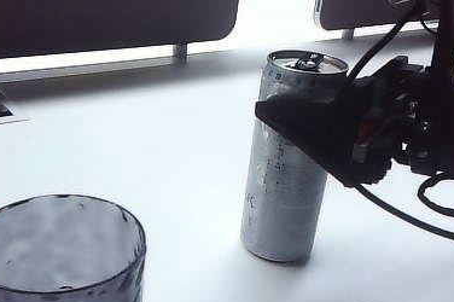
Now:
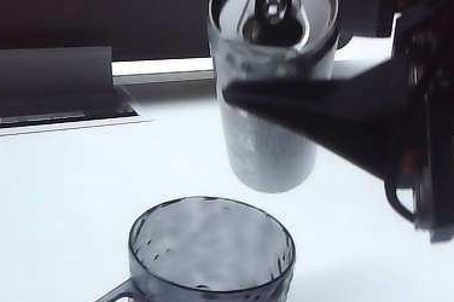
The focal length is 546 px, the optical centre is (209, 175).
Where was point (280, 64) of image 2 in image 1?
moved
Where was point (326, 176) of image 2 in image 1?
[207, 165]
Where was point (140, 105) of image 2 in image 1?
[16, 105]
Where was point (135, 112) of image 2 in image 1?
[10, 112]
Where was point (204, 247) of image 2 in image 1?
[62, 246]
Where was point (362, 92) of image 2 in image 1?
moved
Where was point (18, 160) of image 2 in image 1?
out of view
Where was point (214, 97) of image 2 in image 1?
[96, 92]
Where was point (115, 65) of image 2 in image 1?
out of view
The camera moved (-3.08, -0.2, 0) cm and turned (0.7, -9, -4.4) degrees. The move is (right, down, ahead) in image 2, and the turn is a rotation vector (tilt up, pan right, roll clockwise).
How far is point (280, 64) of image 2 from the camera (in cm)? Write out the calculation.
Match in image 1: it moved, so can't triangulate
Depth ≈ 22.5 cm
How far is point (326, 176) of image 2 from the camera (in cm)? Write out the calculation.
Match in image 1: (207, 165)
Lens distortion: small
With the camera's turn undone = (207, 165) rotated by (-0.7, 9, 4.4) degrees = (294, 175)
Shift in x = 294 − 326 = -32 px
Pixels from centre = 294 − 209 = 85 px
Depth = (focal length × move right − pixels from centre × move ahead) ÷ shift = (546 × (-3.08) − 85 × 0) ÷ (-32) = (-1681.68 − 0) ÷ (-32) = -1681.68 ÷ (-32) = 52.6 cm
